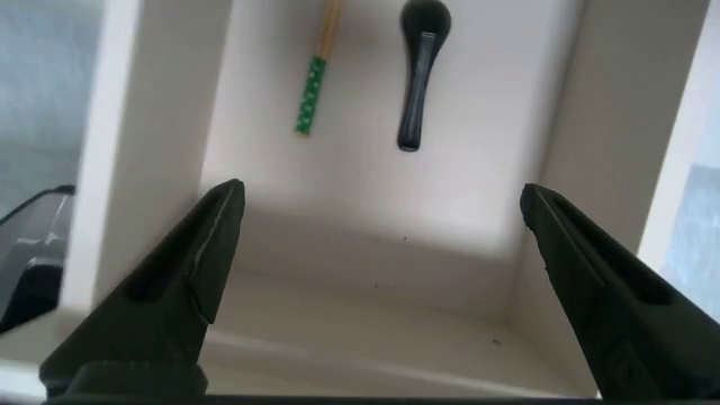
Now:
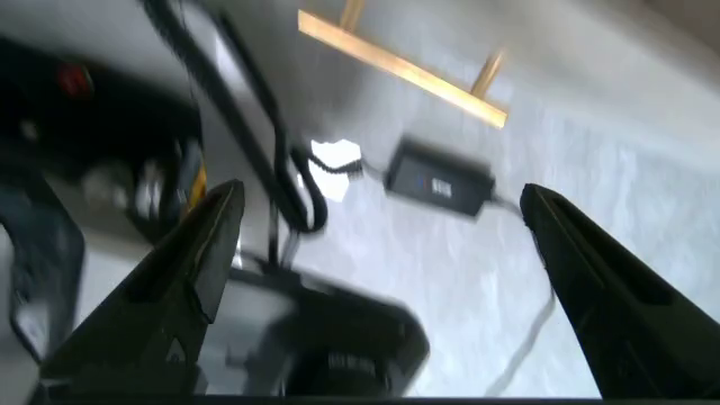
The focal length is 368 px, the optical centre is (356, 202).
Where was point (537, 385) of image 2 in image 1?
out of view
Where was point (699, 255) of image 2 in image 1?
out of view
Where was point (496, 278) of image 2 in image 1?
out of view
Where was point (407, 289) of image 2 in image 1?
out of view
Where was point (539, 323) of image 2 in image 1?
out of view
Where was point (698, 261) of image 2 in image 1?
out of view
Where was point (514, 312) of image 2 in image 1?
out of view
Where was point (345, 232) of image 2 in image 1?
out of view
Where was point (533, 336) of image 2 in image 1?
out of view
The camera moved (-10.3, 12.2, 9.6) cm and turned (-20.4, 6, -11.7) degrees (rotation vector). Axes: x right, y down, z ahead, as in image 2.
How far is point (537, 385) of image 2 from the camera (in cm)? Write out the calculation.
In image 1: out of view, so can't triangulate
Estimated depth ≈ 122.3 cm
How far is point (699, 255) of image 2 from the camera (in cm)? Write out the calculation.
In image 1: out of view, so can't triangulate
Estimated depth ≈ 93.6 cm
